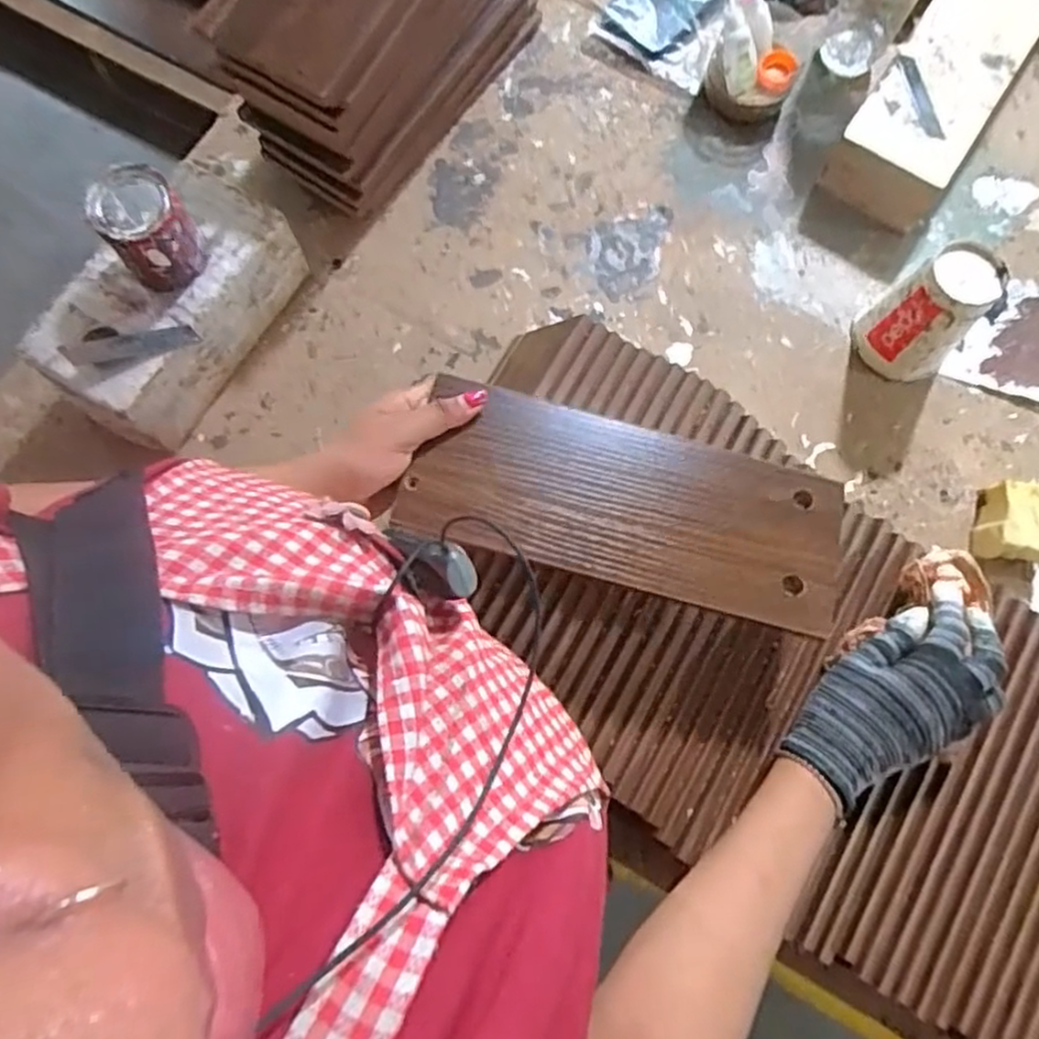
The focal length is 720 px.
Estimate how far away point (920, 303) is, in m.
0.628
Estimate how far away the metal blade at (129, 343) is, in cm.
58.0
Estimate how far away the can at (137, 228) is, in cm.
56.7
